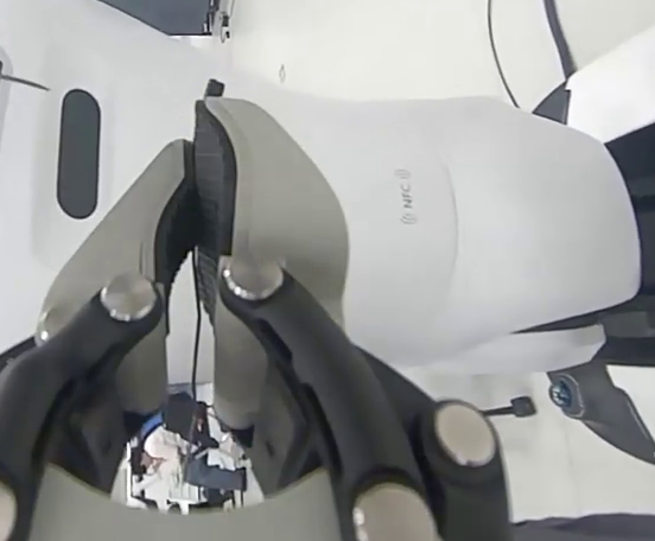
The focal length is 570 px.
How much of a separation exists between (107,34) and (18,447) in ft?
0.958

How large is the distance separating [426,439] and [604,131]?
928 millimetres

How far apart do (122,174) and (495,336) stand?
0.306m

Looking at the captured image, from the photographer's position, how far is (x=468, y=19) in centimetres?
169.3

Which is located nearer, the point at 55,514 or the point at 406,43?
the point at 55,514

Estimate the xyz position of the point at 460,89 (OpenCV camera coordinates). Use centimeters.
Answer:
(41.8, -54.0, 175.9)

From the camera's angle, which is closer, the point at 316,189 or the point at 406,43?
the point at 316,189

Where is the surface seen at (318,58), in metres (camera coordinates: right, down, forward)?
(0.021, -0.983, 2.612)

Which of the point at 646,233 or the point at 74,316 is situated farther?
the point at 646,233

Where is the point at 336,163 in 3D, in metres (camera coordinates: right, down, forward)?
(0.013, -0.073, 0.392)

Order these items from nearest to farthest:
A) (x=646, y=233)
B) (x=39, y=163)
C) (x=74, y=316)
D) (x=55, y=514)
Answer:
(x=55, y=514) → (x=74, y=316) → (x=39, y=163) → (x=646, y=233)

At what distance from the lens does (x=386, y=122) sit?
0.430m

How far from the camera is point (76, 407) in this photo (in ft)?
0.240

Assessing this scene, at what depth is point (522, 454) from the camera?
169.4 cm

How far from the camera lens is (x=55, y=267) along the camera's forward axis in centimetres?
25.5

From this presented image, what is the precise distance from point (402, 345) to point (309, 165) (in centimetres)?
36.3

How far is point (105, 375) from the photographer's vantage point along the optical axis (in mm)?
77

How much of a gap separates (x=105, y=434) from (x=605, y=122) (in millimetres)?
949

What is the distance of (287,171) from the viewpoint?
0.342 feet

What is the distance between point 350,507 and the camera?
68mm

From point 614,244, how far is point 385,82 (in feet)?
5.763

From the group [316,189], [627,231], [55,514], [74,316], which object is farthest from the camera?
[627,231]

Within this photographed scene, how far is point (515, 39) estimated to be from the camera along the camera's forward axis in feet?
5.049
